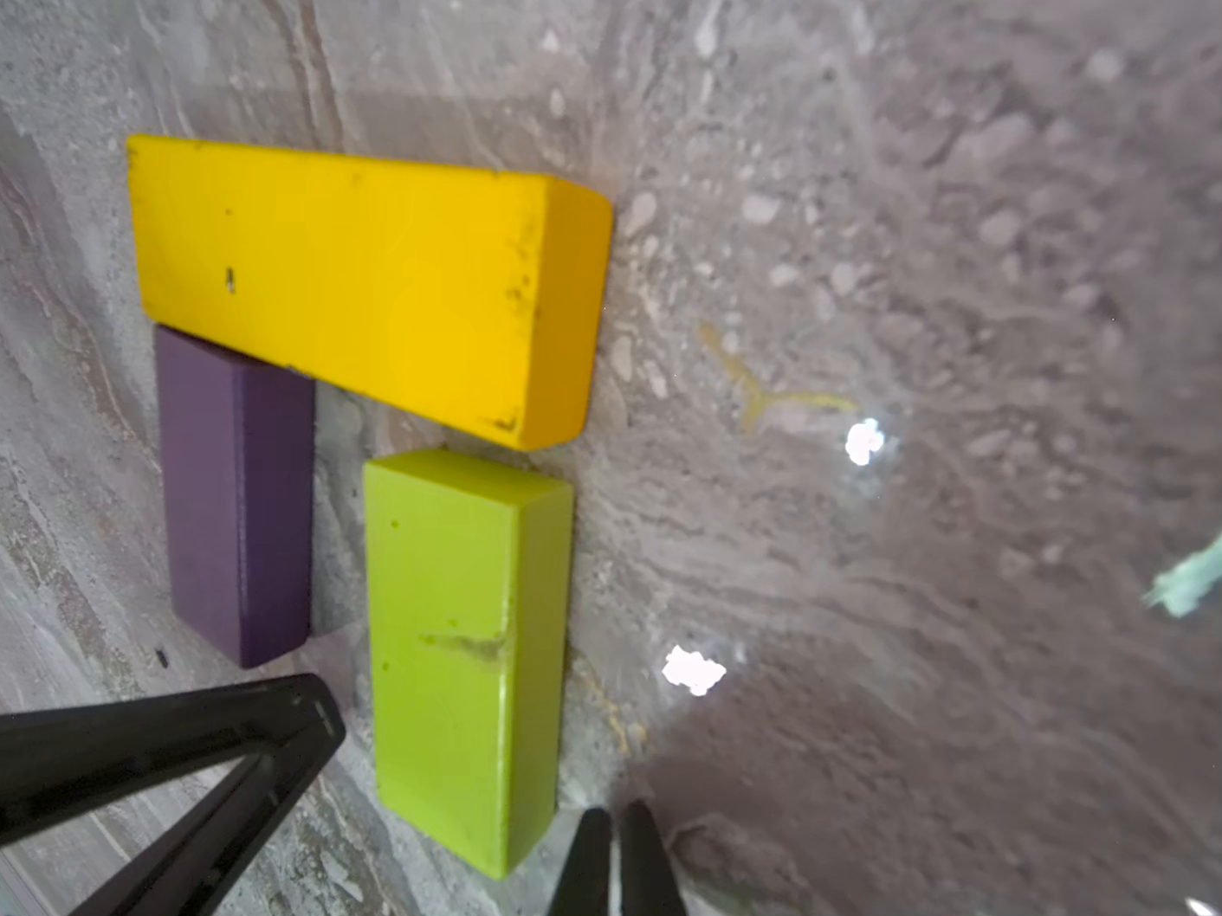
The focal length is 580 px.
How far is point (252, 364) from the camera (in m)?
0.101
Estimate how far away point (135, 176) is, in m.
0.101
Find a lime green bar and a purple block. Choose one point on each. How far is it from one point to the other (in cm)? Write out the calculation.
Lime green bar: pixel (467, 521), depth ≈ 8.0 cm
Purple block: pixel (236, 409), depth ≈ 10.2 cm
Gap in the image plane ≈ 4.9 cm
Depth gap = 10.2 - 8.0 = 2.2 cm
Straight-line distance = sqrt(gap in the image plane^2 + depth gap^2) = sqrt(4.9^2 + 2.2^2) = 5.4 cm
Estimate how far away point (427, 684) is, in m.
0.092
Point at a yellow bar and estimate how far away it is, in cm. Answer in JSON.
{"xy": [404, 279], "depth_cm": 7.6}
